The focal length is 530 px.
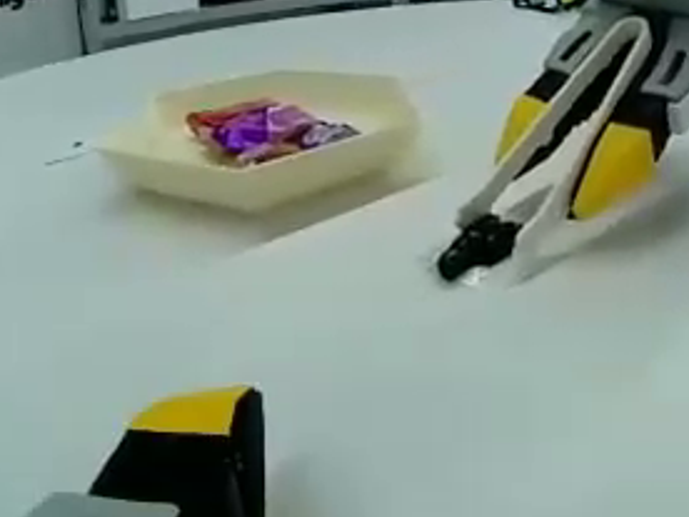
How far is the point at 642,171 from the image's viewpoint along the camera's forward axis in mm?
201

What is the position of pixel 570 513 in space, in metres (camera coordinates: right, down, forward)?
(0.053, 0.070, 0.119)

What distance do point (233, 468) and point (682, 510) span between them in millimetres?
111

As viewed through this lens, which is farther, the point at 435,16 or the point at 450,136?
the point at 435,16

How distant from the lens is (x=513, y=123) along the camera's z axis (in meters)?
0.250

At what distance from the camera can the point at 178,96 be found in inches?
15.50

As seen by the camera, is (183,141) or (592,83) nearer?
(592,83)

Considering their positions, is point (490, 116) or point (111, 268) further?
point (490, 116)

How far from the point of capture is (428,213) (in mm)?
270

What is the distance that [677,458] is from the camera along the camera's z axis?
0.404 ft

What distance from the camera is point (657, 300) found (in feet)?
0.605

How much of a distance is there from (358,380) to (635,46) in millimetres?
201

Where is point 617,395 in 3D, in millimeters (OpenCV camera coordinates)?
(83, 47, 150)

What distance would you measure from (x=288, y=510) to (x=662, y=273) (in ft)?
0.581

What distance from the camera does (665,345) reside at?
0.163 meters

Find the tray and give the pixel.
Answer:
[263, 163]

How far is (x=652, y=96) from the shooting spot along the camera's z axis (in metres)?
0.203

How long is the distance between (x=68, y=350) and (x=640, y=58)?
293 millimetres
